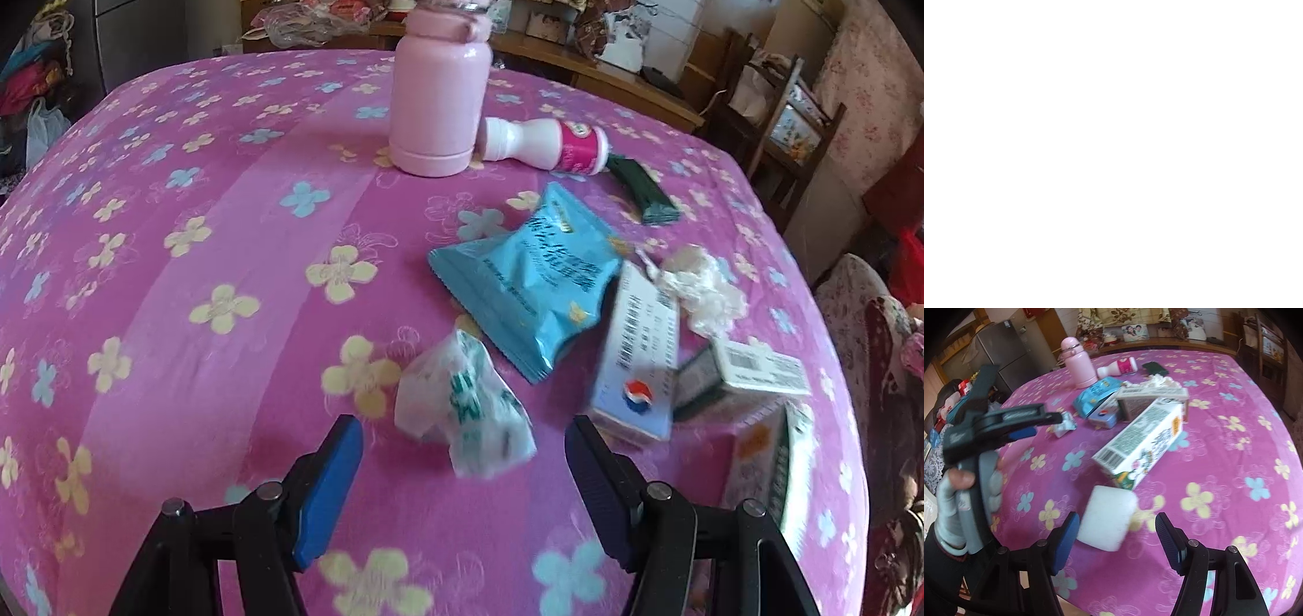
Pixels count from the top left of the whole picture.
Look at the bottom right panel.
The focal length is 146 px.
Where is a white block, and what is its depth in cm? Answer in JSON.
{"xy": [1107, 517], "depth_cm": 12.2}
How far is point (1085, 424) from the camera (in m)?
0.256
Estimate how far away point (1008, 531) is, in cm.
18.0
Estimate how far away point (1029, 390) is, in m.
0.656
